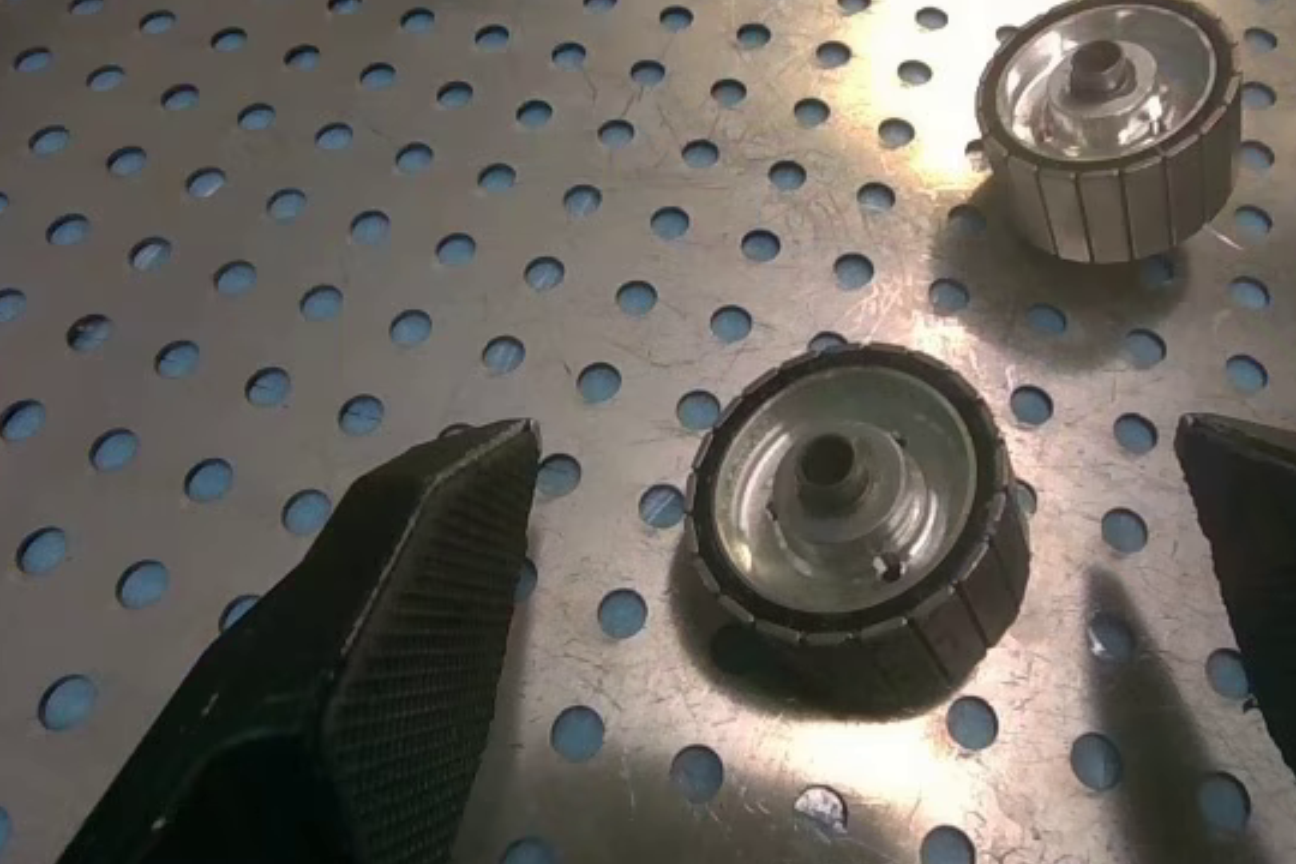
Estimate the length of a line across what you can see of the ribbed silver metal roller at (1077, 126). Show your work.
Real span ~ 3.4 cm
Edge pixels: (980, 126), (1239, 126)
Span in the image = 1239 - 980 = 259 px
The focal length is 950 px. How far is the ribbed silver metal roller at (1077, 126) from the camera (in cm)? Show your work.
Distance from the camera = focal length * real span / span in the image = 950 * 3.4 / 259 = 12.5 cm
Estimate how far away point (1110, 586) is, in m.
0.120
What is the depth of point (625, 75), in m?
0.167
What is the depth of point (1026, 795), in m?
0.107
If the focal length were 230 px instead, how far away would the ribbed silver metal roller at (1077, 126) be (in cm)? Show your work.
Distance from the camera = focal length * real span / span in the image = 230 * 3.4 / 259 = 3.0 cm
